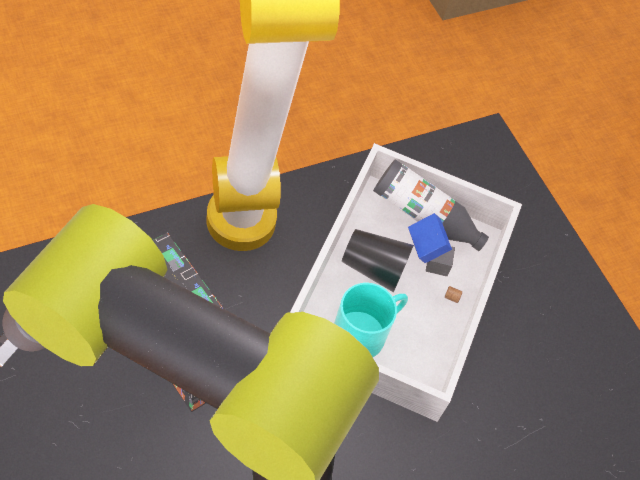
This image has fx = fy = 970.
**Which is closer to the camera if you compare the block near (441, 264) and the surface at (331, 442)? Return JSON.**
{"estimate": "surface at (331, 442)"}

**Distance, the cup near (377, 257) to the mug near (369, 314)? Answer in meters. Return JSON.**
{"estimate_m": 0.1}

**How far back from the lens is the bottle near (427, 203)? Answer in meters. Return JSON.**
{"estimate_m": 1.5}

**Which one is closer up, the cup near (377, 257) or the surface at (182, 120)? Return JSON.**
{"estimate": "cup near (377, 257)"}

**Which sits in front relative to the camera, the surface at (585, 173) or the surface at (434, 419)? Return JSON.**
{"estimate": "surface at (434, 419)"}

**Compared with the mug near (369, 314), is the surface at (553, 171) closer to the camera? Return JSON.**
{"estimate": false}

